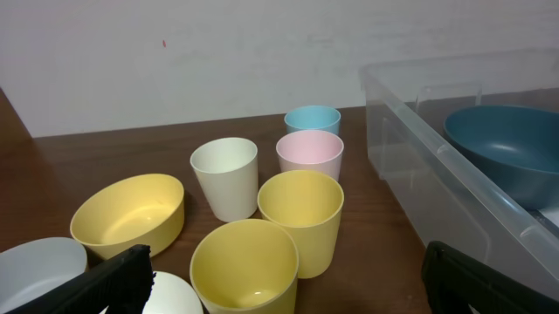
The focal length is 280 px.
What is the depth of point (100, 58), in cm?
54.4
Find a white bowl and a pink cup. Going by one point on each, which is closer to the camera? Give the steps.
White bowl: at (45, 262), depth ≈ 28.9 cm
Pink cup: at (309, 148), depth ≈ 35.6 cm
Depths: 28.9 < 35.6
Answer: white bowl
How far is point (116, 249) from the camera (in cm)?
27.6
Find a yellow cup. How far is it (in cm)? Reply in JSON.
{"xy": [245, 257], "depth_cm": 24.2}
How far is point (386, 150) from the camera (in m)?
0.34
